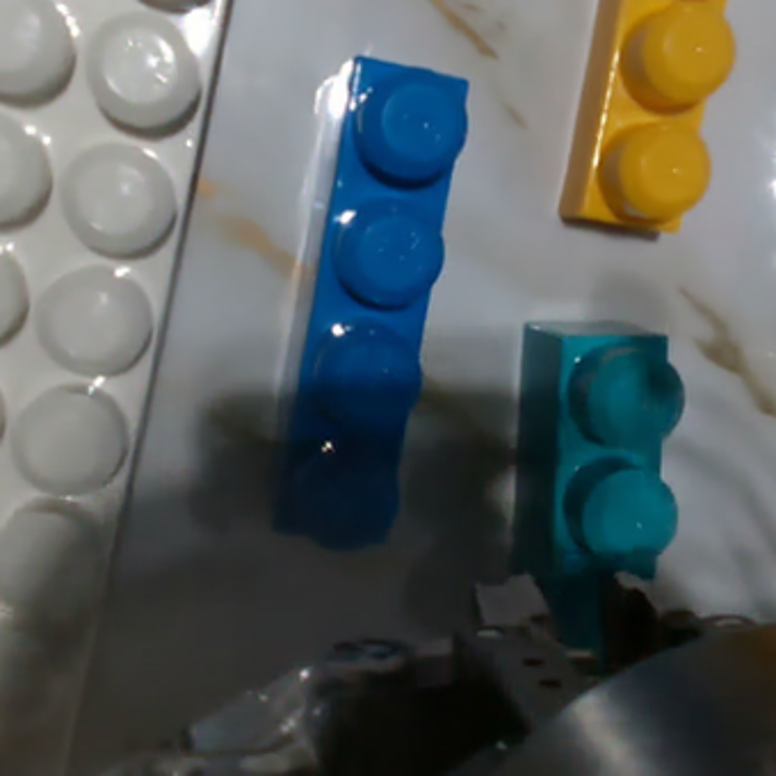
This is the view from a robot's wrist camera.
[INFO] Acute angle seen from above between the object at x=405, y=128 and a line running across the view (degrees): 79
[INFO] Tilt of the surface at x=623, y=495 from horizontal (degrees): 16
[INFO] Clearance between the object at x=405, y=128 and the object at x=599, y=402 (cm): 4.0
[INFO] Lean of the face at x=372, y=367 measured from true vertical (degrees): 84
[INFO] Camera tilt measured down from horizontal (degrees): 76
